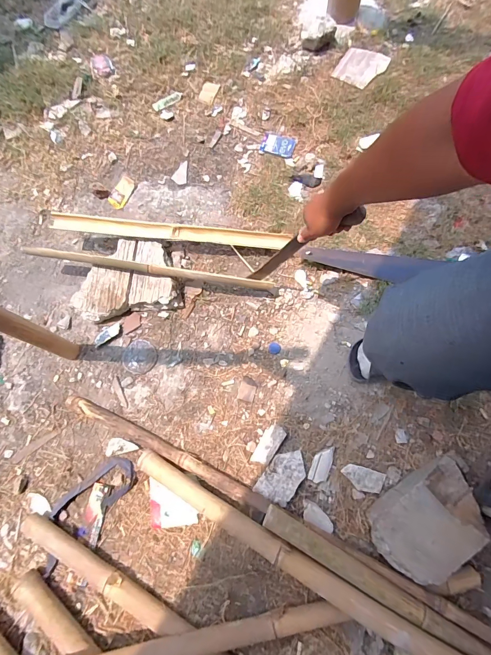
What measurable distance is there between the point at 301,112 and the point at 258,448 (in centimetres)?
105.3

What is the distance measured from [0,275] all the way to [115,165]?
495 millimetres

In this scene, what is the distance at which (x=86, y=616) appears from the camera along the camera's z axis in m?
0.70

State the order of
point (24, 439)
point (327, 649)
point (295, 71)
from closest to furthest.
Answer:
point (327, 649), point (24, 439), point (295, 71)

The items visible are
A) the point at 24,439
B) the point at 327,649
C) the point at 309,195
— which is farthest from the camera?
the point at 309,195

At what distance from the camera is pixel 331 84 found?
112.3cm

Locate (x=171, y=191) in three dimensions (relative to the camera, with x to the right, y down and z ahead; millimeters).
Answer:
(-232, -427, 1042)

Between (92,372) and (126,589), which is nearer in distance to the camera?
(126,589)

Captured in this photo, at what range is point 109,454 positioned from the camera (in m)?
0.81

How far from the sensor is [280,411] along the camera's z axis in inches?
32.37

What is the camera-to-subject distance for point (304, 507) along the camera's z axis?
2.454 ft

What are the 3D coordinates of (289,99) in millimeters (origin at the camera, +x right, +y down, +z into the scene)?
(149, -767, 1121)

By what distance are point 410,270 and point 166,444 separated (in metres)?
0.77

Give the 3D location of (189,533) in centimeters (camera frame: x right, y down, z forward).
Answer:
(-12.5, 46.0, 74.4)

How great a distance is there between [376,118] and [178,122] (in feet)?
2.16

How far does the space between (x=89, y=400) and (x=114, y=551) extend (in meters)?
0.35

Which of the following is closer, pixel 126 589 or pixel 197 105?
pixel 126 589

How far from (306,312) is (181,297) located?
345mm

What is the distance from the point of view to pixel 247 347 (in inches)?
34.96

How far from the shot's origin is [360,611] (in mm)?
613

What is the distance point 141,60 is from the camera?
118.7 cm

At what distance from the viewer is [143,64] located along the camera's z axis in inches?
46.64

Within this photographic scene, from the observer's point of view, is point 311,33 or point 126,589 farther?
point 311,33
